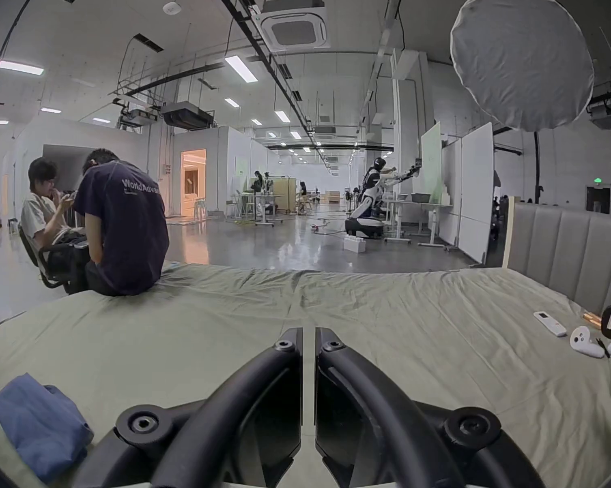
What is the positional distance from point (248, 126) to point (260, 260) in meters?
6.41

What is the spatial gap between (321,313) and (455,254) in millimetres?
3219

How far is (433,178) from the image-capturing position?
11.829 ft

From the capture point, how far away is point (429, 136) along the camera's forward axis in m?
3.63

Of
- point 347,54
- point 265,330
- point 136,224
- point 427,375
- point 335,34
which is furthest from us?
point 347,54

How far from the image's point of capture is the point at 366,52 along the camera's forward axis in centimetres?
465.1

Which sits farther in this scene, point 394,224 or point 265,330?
point 394,224

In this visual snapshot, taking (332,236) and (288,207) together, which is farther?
(288,207)

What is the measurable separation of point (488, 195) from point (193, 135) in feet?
25.74

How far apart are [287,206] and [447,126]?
5.50 meters

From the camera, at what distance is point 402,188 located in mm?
5271

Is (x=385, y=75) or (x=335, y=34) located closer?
(x=335, y=34)

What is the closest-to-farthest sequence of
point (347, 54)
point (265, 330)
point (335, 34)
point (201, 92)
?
point (265, 330)
point (335, 34)
point (347, 54)
point (201, 92)

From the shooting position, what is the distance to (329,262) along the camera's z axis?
281.7 cm

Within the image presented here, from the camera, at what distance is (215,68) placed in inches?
149.94

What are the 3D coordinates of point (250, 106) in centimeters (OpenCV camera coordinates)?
(-191.1, -473.2, 690.2)

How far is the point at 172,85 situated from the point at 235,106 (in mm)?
2294

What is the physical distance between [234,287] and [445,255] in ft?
10.25

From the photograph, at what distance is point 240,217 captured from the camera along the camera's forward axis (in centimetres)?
662.2

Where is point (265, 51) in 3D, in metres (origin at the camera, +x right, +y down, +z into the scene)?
(-0.867, -4.051, 3.691)

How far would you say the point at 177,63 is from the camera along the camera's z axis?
431.3 centimetres

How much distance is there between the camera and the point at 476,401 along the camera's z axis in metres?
0.28

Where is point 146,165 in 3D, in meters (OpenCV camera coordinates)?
(-5.149, -2.438, 6.035)
